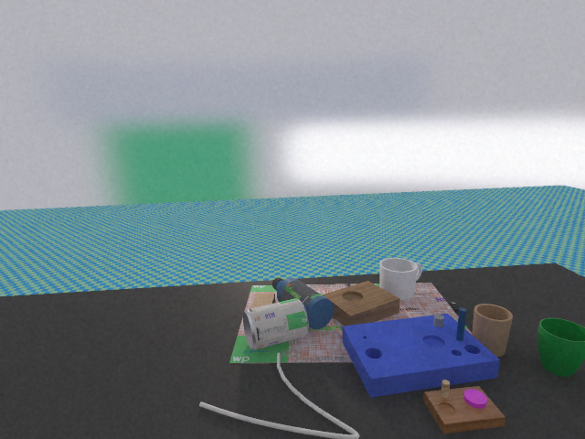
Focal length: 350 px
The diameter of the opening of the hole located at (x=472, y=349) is 1 inch.
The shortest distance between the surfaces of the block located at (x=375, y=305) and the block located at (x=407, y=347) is 1 inch.
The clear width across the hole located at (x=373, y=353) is 1 inch.
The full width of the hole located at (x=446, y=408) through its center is 1 inch.
